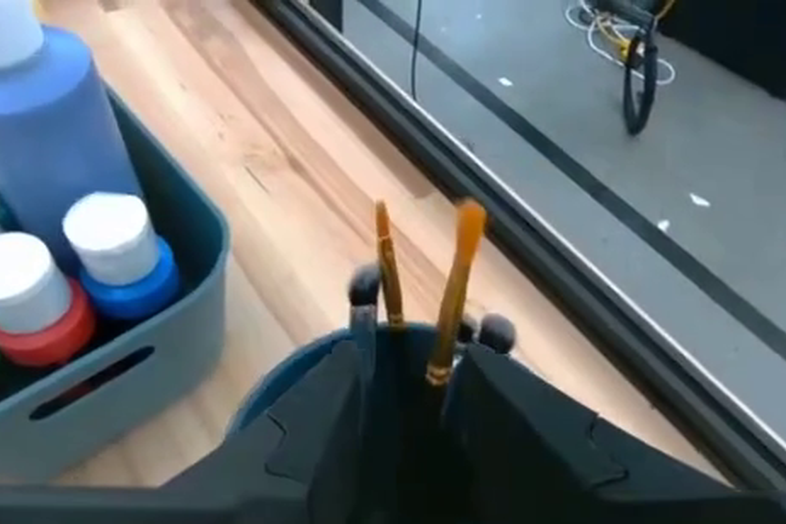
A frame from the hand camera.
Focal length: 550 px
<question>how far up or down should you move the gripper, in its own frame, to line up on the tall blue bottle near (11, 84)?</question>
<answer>up 2.4 inches</answer>
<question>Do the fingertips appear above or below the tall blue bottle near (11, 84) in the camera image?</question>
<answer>below</answer>
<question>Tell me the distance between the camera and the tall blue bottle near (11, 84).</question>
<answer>6.5 inches</answer>
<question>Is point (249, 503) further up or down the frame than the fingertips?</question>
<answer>down</answer>
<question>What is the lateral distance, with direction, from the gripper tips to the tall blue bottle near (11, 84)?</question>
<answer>left 4.7 inches</answer>
